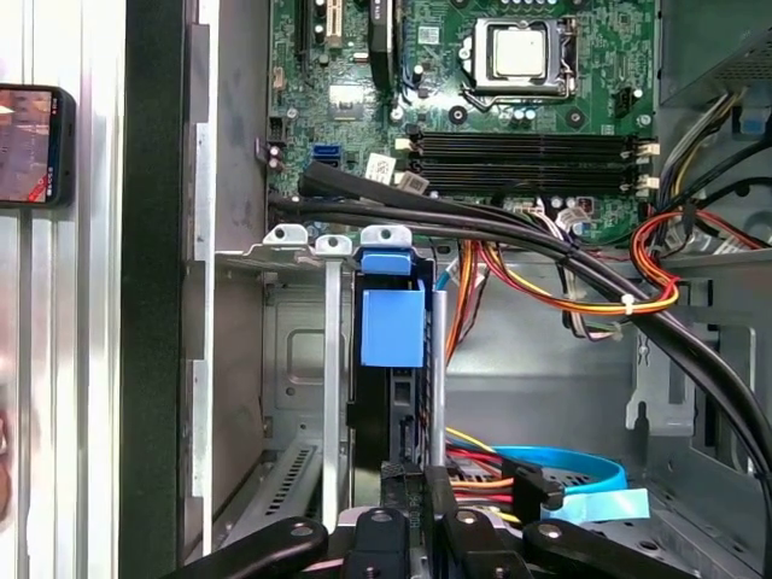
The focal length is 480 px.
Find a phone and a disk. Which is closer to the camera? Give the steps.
Phone: at (35, 145), depth ≈ 30.6 cm
Disk: at (392, 363), depth ≈ 16.1 cm
Depths: 16.1 < 30.6
Closer: disk
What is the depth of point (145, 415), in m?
0.146
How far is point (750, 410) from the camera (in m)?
0.190
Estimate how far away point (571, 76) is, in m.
0.298
